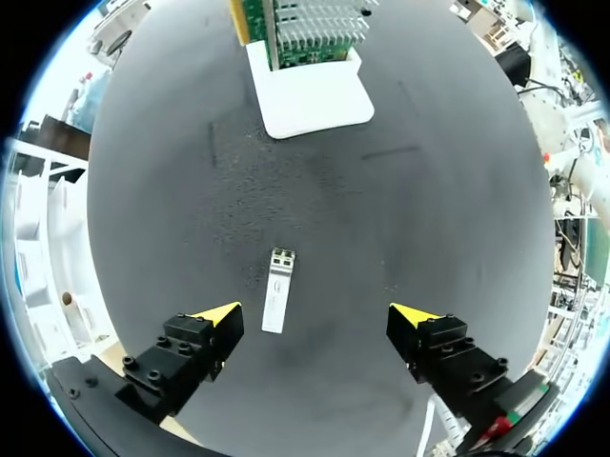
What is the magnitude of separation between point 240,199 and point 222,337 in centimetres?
8.7

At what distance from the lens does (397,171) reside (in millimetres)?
133

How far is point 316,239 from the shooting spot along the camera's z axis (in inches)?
5.14

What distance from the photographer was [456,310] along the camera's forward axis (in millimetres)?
140

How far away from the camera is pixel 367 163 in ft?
0.432

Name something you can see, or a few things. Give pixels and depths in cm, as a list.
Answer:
- white card rack (310,95): 12.3 cm
- optical module (277,303): 12.2 cm
- dark table (457,190): 13.7 cm

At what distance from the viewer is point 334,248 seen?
0.131 metres

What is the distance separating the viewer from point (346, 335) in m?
0.133

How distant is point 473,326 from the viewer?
0.143 metres

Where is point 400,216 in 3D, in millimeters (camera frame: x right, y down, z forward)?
(62, -12, 134)

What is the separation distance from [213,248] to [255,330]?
67 mm

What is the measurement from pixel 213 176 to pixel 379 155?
120mm

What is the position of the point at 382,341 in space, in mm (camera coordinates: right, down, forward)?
(54, 86, 136)

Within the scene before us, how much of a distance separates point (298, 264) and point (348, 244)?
0.035 meters

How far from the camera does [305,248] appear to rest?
0.130 meters
